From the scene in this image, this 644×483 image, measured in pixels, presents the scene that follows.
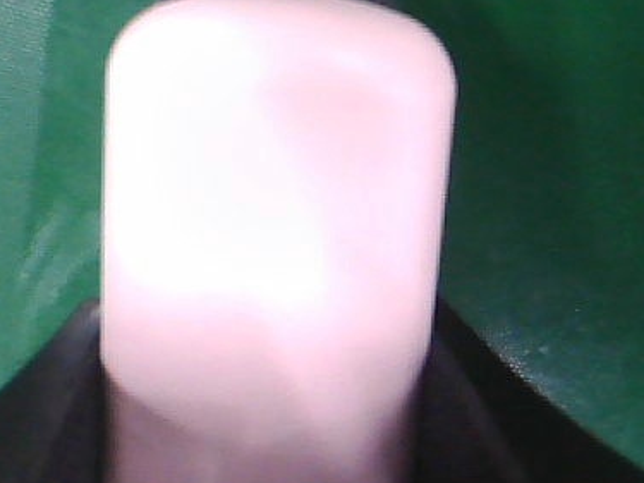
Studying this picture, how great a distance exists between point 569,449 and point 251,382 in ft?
0.122

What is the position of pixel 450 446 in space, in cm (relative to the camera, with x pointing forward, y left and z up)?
(9.3, -1.3, -2.1)

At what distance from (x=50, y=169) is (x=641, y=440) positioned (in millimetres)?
155

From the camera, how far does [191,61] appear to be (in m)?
0.094

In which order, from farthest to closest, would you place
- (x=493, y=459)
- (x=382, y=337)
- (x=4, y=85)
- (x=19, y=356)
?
(x=19, y=356)
(x=4, y=85)
(x=382, y=337)
(x=493, y=459)

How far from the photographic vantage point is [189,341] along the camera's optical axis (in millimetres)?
102

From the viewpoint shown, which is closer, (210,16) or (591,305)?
(210,16)

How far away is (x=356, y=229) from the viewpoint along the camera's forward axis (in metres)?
0.100

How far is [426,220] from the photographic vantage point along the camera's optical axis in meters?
0.105

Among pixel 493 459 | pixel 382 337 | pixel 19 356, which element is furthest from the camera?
pixel 19 356

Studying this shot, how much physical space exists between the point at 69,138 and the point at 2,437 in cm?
12.1

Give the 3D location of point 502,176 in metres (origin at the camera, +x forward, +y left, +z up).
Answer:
(0.187, -0.039, 0.014)

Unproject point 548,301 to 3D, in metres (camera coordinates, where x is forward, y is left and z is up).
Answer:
(0.201, -0.051, -0.013)

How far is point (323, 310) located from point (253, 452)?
20 mm

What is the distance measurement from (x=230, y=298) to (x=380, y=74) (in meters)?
0.031

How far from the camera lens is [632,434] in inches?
8.53

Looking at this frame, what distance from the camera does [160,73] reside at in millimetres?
95

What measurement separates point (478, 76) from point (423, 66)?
0.081 m

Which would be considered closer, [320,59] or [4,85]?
[320,59]

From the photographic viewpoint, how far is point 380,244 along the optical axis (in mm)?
102

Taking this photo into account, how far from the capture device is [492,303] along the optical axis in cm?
20.2

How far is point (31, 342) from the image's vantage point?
0.219 metres

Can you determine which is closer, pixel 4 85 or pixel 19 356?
pixel 4 85
